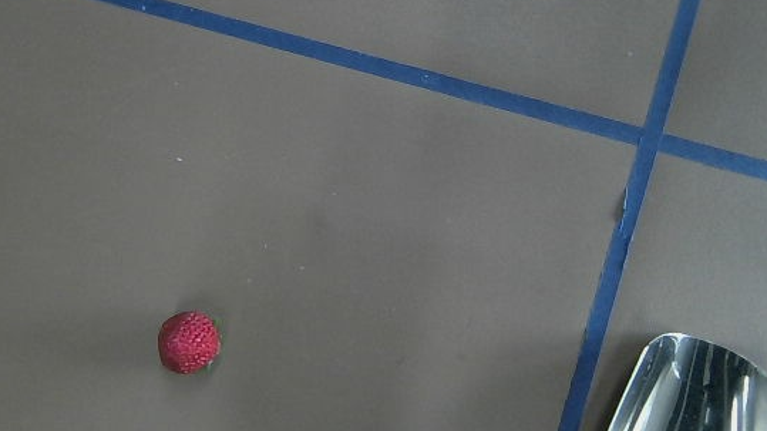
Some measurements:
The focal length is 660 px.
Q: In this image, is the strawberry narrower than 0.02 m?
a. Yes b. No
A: b.
